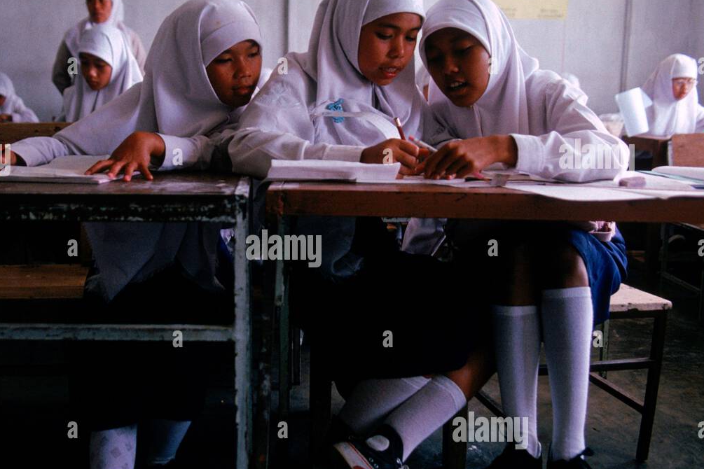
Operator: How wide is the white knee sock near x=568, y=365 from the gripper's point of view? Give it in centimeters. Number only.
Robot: 8.2
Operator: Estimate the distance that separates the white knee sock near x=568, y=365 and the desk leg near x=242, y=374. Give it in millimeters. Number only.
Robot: 620
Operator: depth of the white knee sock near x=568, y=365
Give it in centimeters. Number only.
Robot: 185.6
